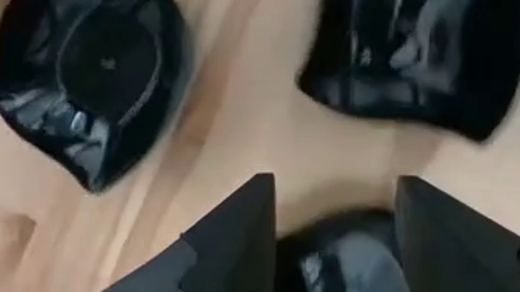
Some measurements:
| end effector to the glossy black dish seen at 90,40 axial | 0.119 m |
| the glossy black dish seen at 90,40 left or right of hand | left |
